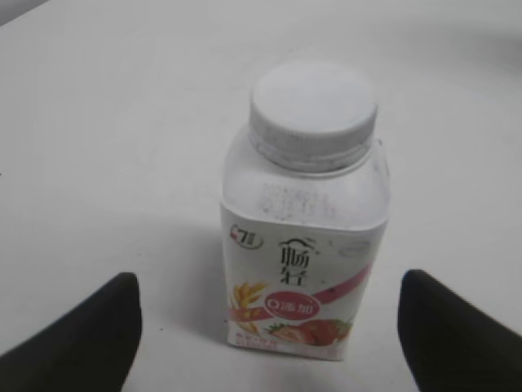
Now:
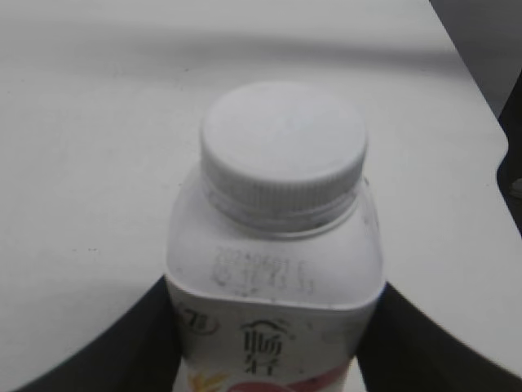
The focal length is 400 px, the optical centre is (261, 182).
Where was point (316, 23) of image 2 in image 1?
[418, 11]
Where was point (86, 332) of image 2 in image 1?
[200, 255]
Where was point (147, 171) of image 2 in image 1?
hidden
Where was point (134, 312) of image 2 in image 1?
on the gripper
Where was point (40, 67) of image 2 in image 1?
[164, 38]
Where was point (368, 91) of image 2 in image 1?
[463, 83]
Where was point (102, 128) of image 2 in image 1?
[214, 96]
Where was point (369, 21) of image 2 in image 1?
[473, 13]
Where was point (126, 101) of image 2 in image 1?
[235, 74]
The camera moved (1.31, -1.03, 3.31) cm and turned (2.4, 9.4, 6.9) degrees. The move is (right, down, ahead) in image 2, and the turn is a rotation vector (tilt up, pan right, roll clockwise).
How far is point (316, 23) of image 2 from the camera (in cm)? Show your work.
Match in image 1: (418, 11)
Lens distortion: small
With the camera's turn undone = (418, 11) rotated by (-2.4, -9.4, -6.9) degrees = (325, 25)
Disparity in x = 325 - 316 = 9 px, too small to triangulate
Estimated depth ≈ 40.6 cm
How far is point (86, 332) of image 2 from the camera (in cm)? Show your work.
Match in image 1: (200, 255)
Lens distortion: small
With the camera's turn undone = (200, 255) rotated by (-2.4, -9.4, -6.9) degrees = (141, 287)
Disparity in x = 141 - 86 = 55 px
Pixels from centre = 141 - 261 = -120 px
Depth = (focal length · move right - pixels from centre · move ahead) / disparity = (400 · 1.31 - (-120) · 3.31) / 55 = (524 - (-397.2)) / 55 = 921.2 / 55 = 16.7 cm
